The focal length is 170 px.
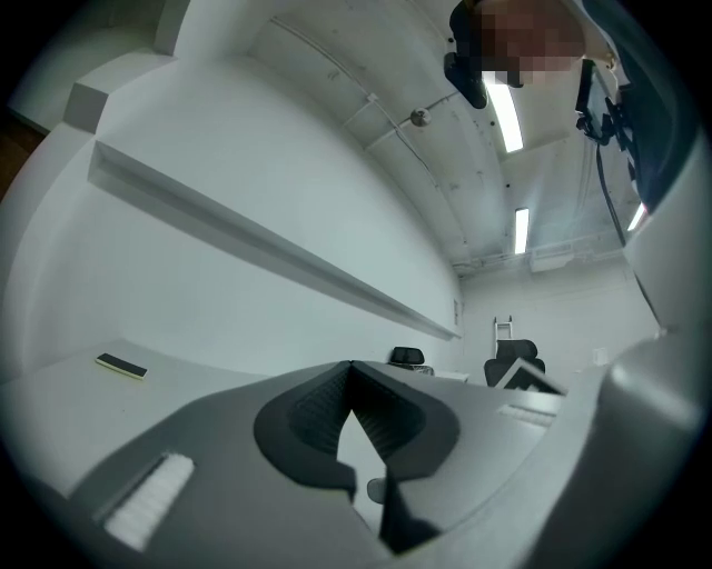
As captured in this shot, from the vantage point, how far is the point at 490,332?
295.6 centimetres

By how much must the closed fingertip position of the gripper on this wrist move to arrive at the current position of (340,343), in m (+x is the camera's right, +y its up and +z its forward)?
(-0.106, -0.393, 1.053)

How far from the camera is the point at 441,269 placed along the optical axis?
2710 mm

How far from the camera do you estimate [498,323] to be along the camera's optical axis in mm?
2871

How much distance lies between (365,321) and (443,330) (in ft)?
6.151

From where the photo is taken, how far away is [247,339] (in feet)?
2.422

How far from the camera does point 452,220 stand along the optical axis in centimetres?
235.0

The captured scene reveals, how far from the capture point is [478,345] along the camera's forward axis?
3043 mm

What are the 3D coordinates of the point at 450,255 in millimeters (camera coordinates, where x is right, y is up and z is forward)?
(1972, 562, 3178)

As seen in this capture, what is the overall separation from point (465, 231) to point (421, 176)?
4.752ft

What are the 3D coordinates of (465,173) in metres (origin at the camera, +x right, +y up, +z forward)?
(1.399, 1.369, 1.673)

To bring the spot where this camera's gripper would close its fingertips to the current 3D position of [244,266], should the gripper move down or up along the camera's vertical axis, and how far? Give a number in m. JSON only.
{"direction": "up", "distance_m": 0.137}

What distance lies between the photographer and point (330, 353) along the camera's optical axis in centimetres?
108.9

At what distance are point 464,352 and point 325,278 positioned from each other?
3.720 meters

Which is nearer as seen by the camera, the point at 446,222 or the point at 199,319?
the point at 199,319

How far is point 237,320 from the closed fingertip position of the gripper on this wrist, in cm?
85.4

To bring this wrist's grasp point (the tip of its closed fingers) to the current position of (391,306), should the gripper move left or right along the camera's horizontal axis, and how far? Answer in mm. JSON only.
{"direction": "right", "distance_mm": 363}

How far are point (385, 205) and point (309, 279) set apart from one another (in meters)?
1.154

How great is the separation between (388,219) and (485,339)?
3.386 meters

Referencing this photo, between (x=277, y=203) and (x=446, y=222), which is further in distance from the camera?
(x=446, y=222)

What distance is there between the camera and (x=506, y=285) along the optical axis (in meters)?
2.948

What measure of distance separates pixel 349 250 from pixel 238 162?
0.857 metres

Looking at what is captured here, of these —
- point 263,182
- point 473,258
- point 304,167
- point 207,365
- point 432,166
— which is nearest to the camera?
point 207,365

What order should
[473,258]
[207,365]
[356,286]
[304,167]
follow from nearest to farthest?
[207,365]
[304,167]
[356,286]
[473,258]

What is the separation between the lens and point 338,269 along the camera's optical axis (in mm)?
1087

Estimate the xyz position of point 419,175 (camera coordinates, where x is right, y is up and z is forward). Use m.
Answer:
(0.795, 1.307, 1.765)
